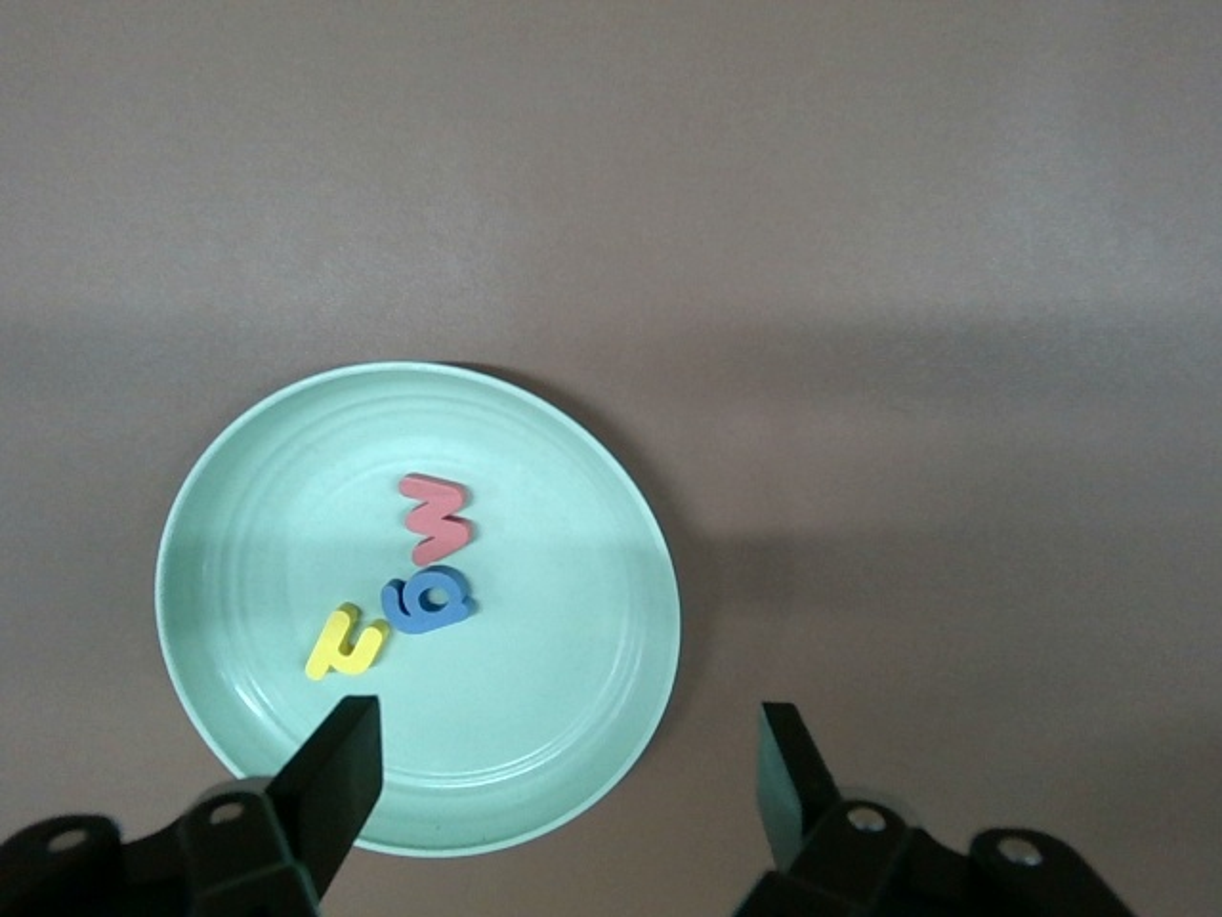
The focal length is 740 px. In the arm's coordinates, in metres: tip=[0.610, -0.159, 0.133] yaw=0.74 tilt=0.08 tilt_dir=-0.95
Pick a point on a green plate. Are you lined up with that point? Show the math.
Green plate: pixel (575, 572)
Where the gripper would land: (594, 566)
Offset right in the picture ≈ -0.008 m
Offset up in the picture ≈ -0.003 m
Picture right, in the arm's axes = (cos(yaw), sin(yaw)) = (cos(0.74), sin(0.74)) = (0.738, 0.674)
Picture up, in the arm's axes = (-sin(yaw), cos(yaw)) = (-0.674, 0.738)
Move = offset right × picture right + offset up × picture up = -0.008 × (0.738, 0.674) + (-0.003) × (-0.674, 0.738) = (-0.004, -0.008) m
Target = tip + move = (0.610, -0.159) + (-0.004, -0.008) = (0.606, -0.167) m
Length of the move = √((-0.004)² + (-0.008)²) = 0.009 m
Lined up (within 0.02 m)? 0.009 < 0.02, so yes
